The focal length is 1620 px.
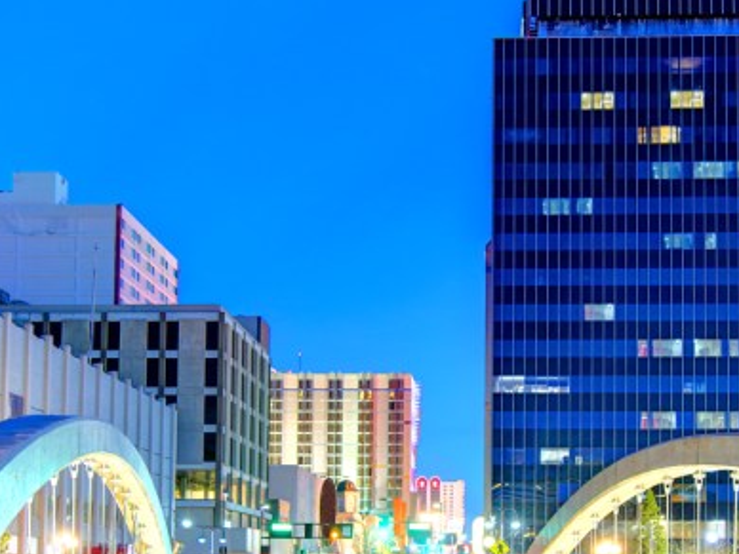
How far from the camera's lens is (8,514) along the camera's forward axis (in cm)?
2553

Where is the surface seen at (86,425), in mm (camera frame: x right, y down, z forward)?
(-6254, 3290, 35931)

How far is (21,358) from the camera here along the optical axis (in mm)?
71422

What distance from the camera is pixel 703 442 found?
49.5 meters

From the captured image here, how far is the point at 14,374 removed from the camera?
7034cm

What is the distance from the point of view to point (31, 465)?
28.3m

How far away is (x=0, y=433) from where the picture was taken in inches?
1169

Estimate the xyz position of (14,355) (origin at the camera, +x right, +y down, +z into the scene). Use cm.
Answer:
(-1532, 338, 7031)

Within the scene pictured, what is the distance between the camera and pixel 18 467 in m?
27.0

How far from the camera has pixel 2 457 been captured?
1030 inches

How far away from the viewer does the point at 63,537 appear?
6015cm

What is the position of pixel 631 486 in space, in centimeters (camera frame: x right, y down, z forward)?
(981, 784, 6008)
